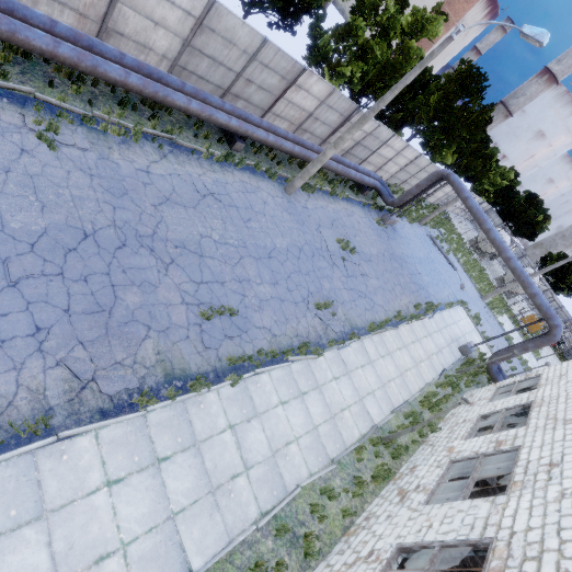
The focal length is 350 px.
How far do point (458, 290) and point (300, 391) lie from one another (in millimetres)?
24992

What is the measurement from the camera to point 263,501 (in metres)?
8.21

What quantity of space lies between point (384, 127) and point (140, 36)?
17.4m

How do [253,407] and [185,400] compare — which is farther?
[253,407]

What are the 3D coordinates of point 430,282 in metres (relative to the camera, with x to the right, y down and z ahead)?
(10.54, -0.31, 26.63)

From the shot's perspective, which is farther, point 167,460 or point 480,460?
point 480,460

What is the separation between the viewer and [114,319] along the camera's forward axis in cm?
769

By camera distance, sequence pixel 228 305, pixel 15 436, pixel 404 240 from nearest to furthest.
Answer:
pixel 15 436, pixel 228 305, pixel 404 240

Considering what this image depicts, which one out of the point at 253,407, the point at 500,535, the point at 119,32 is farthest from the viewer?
the point at 119,32

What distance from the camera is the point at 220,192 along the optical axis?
1330 centimetres

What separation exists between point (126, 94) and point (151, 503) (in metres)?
12.7

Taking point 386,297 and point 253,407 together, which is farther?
point 386,297

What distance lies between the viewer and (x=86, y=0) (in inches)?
425

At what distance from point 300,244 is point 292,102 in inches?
341

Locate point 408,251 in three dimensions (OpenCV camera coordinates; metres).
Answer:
(9.01, -2.60, 26.75)

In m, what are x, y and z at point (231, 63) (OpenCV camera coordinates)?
(-2.40, -9.73, 15.01)

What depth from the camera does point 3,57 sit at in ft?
29.4

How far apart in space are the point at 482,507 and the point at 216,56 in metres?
17.4

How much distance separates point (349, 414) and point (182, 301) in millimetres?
6832

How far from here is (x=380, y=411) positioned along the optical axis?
44.0 ft

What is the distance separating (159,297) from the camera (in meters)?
8.92

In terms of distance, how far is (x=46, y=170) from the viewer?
8368 mm

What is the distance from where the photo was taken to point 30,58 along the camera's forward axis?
956 cm
